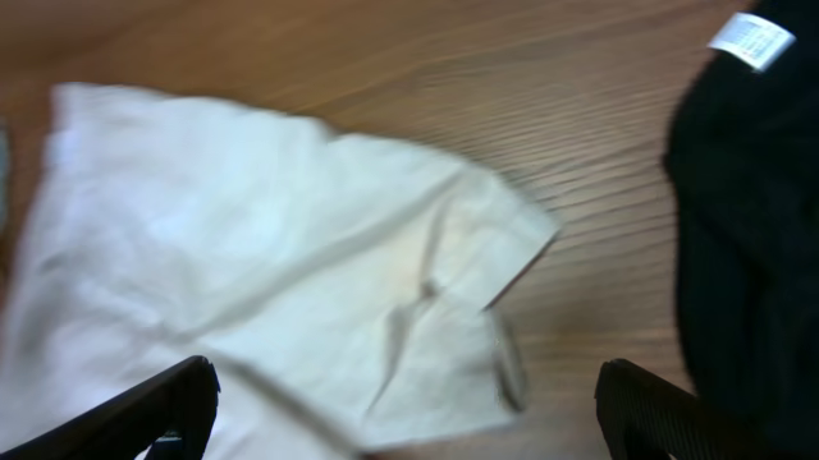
Work out how much the end effector should move sideways and vertically to point at the black garment at (744,142).
=> Adjust 19.8 cm to the right and 1.7 cm up.
How far does the hand have to reach forward to get level with the black garment at (744,142)?
=> Approx. 17.1 cm.
